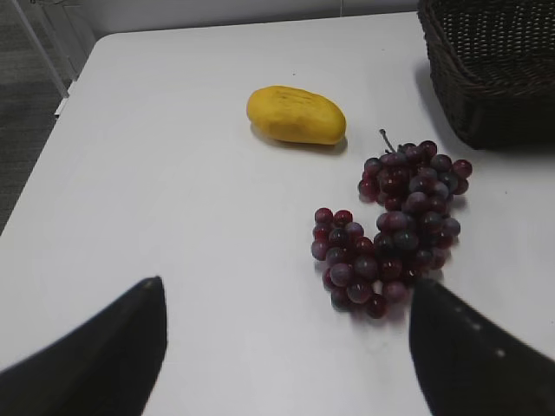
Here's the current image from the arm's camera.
Q1. Need the closer of the spot at pixel [126, 351] and the spot at pixel [383, 358] to the camera.
[1] the spot at pixel [126, 351] [2] the spot at pixel [383, 358]
A1. 1

Q2. Estimate depth: the spot at pixel [421, 332].
[1] 173 mm [2] 110 mm
A2. 2

Q3. Depth reading at the spot at pixel [426, 386]?
[1] 73 mm [2] 107 mm
A3. 2

Q4. Is the spot at pixel [6, 204] located more distant from the camera compared to the spot at pixel [472, 98]?
[1] Yes [2] No
A4. 1

Q5. How far is it from the spot at pixel [421, 332] over to the spot at pixel [472, 98]?
[1] 383 mm [2] 657 mm
A5. 1

Q6. Let me know the depth of the spot at pixel [371, 150].
[1] 151 mm [2] 893 mm [3] 274 mm [4] 494 mm
A6. 4

